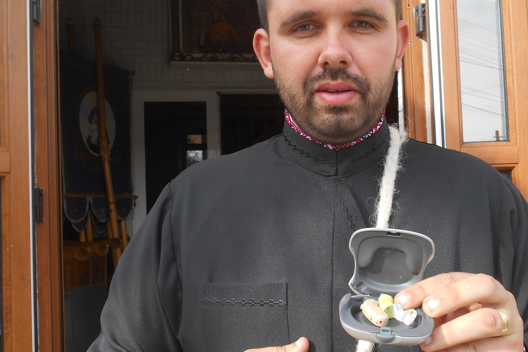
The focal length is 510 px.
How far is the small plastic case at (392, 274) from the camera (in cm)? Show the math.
Edges: (386, 228), (386, 344)
Actual size ≈ 9.6 cm
Apparent size = 344 − 228 = 116 px
Depth = focal length × actual size ÷ apparent size = 510 × 9.6 ÷ 116 = 42.2 cm
